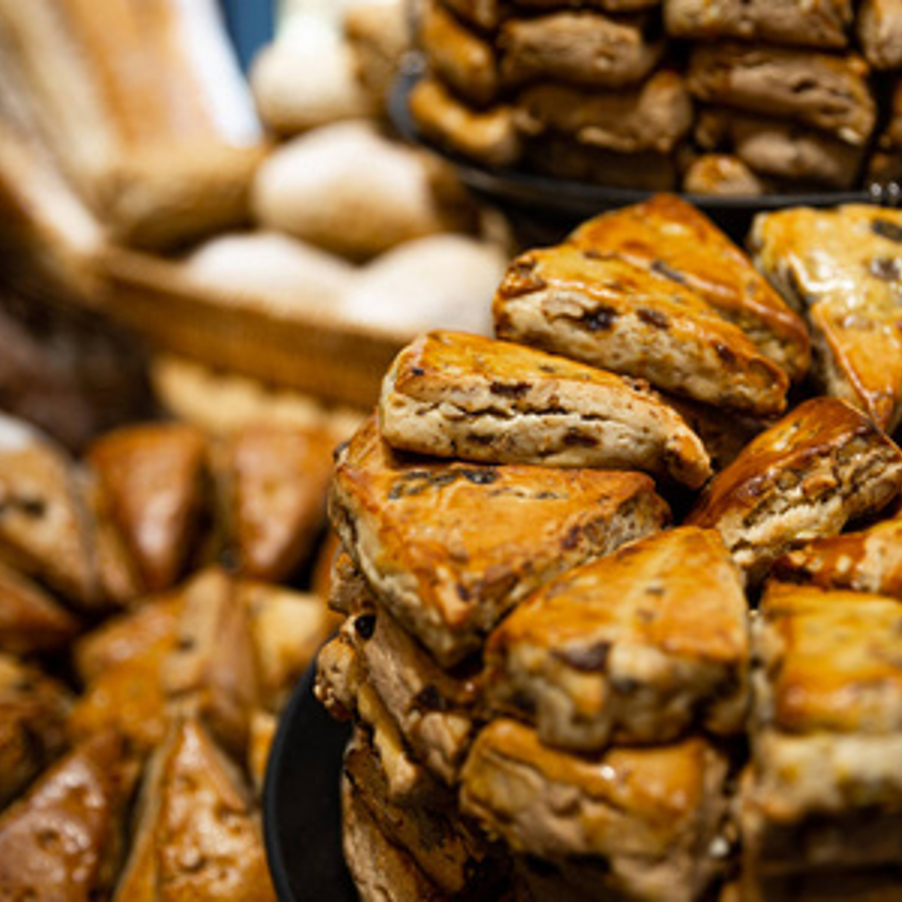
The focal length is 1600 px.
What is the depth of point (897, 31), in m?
0.51
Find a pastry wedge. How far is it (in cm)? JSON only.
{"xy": [897, 705], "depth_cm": 35.9}
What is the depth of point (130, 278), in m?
0.89
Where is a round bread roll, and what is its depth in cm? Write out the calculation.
Location: (356, 190)
Endpoints: (254, 184), (470, 202)
Span in pixels = sqrt((470 - 254)^2 + (202 - 184)^2) = 217 px
Actual span: about 11.3 cm
Distance = focal length * actual span / span in pixels = 1600 * 11.3 / 217 = 83.3 cm
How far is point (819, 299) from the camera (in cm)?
47.3
